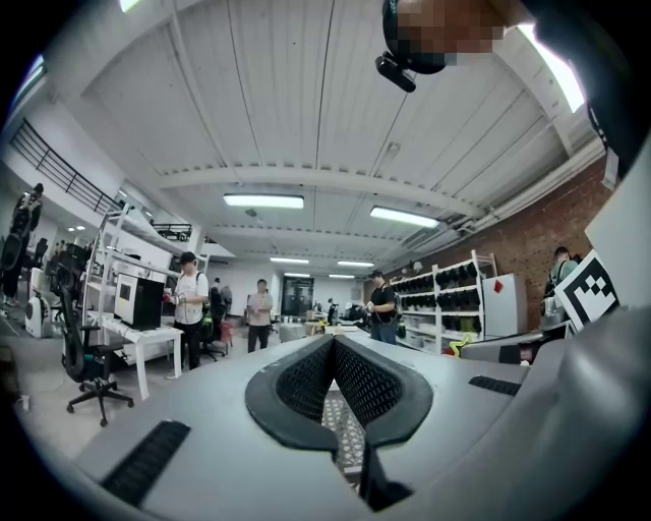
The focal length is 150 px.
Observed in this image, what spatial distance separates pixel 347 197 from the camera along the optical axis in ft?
7.79

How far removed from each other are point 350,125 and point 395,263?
14.980ft

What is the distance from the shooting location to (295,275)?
5.33 metres

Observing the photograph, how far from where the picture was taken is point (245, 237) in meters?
3.85

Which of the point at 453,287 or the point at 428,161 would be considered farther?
the point at 453,287

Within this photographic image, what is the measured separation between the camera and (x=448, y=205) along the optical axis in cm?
196.3

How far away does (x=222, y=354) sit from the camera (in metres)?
2.22

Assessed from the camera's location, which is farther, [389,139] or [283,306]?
[283,306]

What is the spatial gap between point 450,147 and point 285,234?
340.7 centimetres

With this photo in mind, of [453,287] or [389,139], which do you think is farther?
[453,287]

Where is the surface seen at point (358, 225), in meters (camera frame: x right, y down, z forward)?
(0.633, -0.729, 3.208)

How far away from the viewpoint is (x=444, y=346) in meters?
2.32

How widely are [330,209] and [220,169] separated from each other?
6.057ft

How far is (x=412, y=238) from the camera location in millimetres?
3289

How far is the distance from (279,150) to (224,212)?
2.01m

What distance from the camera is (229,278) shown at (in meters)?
4.70

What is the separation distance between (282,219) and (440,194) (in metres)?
2.92

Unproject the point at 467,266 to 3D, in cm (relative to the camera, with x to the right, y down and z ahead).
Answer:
(241.3, 11.8, 214.5)

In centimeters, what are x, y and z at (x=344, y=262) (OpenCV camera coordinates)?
(48.2, 8.4, 479.1)

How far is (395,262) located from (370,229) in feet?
7.49

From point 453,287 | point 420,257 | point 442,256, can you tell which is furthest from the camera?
point 420,257

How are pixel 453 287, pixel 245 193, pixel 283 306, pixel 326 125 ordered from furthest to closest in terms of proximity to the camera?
pixel 283 306 > pixel 453 287 > pixel 245 193 > pixel 326 125

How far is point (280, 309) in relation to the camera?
510.8 centimetres
